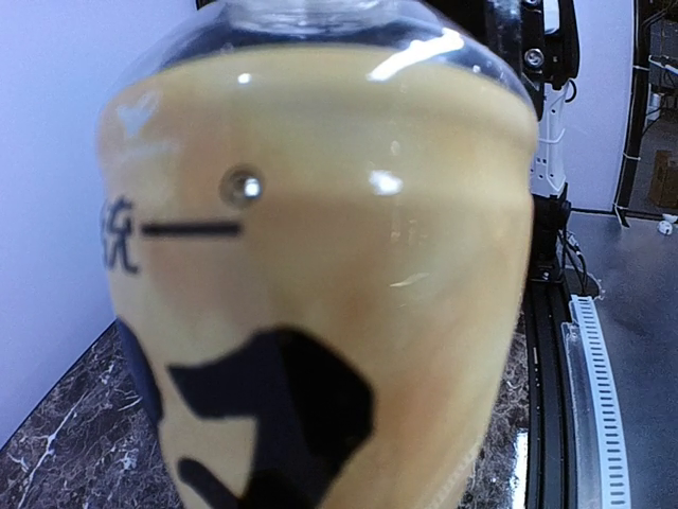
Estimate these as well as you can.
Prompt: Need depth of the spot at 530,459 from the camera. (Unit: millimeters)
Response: 311 mm

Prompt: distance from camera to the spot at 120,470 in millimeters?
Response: 353 mm

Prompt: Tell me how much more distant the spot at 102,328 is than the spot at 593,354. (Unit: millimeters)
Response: 212 mm

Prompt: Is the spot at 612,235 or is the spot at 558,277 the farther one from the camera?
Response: the spot at 612,235

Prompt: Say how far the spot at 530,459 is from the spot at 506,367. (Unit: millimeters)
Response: 137 mm

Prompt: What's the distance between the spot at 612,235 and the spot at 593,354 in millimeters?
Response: 376 mm

